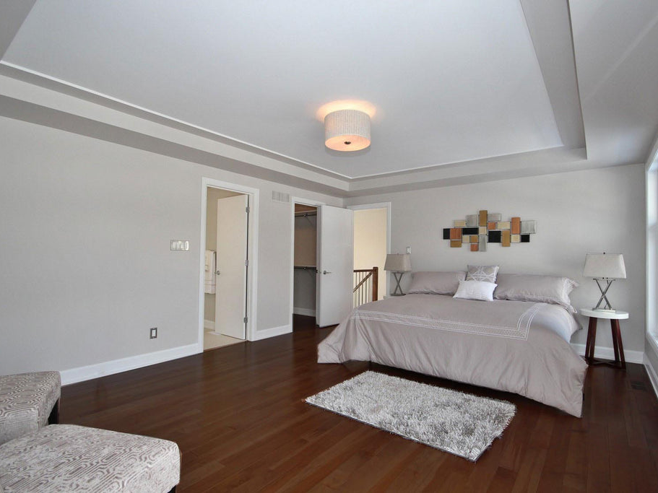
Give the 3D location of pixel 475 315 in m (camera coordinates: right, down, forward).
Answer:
(1.32, 0.62, 3.26)

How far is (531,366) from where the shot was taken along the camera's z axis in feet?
9.01

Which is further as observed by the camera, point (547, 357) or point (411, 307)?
point (411, 307)

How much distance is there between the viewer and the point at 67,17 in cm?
201

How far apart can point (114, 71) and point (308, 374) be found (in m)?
2.91

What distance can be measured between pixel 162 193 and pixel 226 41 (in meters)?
2.32

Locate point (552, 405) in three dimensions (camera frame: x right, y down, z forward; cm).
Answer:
(161, 115, 260)

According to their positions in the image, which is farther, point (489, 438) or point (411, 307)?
point (411, 307)

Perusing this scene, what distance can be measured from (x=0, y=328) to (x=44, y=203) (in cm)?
106

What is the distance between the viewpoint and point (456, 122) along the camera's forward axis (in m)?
3.31

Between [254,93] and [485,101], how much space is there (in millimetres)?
1808

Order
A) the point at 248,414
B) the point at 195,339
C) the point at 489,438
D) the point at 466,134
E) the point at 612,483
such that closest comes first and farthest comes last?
the point at 612,483, the point at 489,438, the point at 248,414, the point at 466,134, the point at 195,339

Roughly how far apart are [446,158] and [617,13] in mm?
2948

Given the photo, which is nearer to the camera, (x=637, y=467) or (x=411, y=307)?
(x=637, y=467)

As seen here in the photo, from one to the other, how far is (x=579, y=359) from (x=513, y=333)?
0.47 metres

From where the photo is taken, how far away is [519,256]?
470cm

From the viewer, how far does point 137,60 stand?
7.91 ft

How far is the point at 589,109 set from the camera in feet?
8.33

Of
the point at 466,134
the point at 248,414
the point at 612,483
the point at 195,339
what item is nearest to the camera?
the point at 612,483

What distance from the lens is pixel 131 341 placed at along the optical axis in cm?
379

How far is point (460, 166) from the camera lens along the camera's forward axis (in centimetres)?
474

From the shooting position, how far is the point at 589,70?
6.63ft

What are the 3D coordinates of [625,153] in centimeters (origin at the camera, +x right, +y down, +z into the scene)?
(296, -93, 355)
